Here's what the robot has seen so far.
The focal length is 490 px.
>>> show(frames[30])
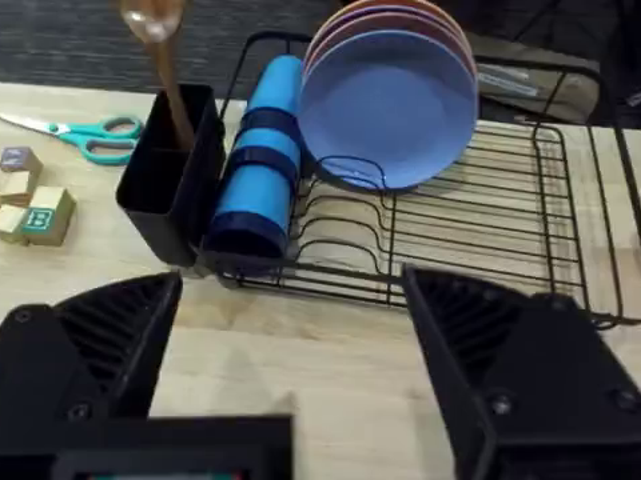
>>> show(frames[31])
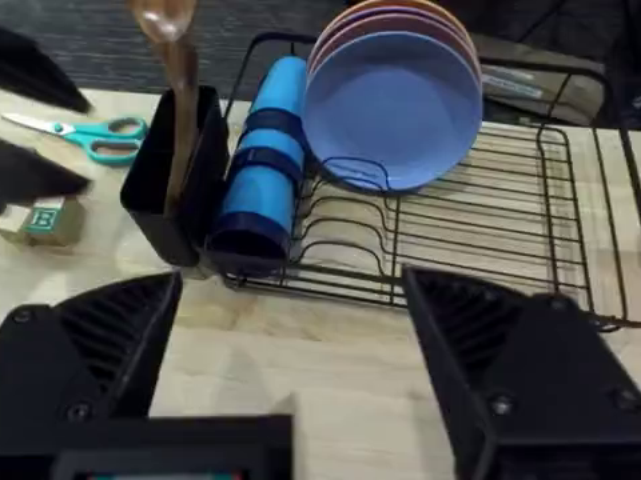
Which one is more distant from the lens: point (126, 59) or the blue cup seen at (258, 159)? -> Probably point (126, 59).
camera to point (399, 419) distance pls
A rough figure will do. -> I'd estimate 44 cm.
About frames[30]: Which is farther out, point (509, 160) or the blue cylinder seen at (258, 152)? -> That would be point (509, 160).
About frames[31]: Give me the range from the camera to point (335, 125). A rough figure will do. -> It's roughly 52 cm from the lens.
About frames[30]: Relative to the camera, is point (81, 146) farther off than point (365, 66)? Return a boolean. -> True
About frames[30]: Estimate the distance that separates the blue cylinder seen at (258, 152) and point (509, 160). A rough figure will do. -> Just about 31 cm.
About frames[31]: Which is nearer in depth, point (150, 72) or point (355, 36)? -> Point (355, 36), I think.
